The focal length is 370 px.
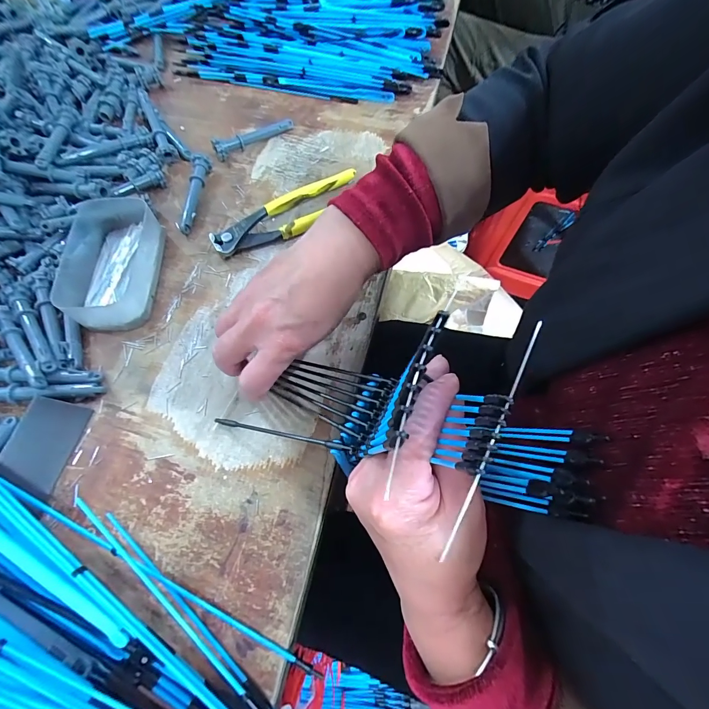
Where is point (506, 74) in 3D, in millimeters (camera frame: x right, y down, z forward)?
(100, -184, 240)

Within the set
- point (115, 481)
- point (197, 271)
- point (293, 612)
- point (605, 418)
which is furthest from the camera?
point (197, 271)

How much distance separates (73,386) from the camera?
0.28 metres

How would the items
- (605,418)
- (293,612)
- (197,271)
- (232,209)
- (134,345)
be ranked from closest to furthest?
(605,418) < (293,612) < (134,345) < (197,271) < (232,209)

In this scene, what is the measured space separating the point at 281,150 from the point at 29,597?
439mm

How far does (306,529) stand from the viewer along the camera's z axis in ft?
0.81

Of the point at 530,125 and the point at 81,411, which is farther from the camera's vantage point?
the point at 81,411

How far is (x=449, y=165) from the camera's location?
0.23 m

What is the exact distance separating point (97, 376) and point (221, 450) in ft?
0.40

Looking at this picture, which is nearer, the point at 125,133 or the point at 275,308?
the point at 275,308

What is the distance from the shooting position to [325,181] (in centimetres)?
37.6

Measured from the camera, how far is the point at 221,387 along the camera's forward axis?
294 mm

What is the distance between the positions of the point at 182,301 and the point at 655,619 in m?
0.36

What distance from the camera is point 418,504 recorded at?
6.55 inches

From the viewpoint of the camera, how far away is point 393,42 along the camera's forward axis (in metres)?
0.46

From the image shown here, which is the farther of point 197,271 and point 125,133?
point 125,133

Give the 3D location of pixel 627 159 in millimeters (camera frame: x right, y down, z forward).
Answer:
(133, -95, 178)

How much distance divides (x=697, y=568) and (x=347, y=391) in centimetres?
18.6

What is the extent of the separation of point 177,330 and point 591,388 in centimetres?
30.7

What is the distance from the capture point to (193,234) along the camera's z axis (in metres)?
0.36

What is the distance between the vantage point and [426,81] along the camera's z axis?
1.505ft

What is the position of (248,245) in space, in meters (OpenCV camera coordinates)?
(-0.102, -0.104, 0.350)

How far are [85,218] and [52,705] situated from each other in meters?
0.36
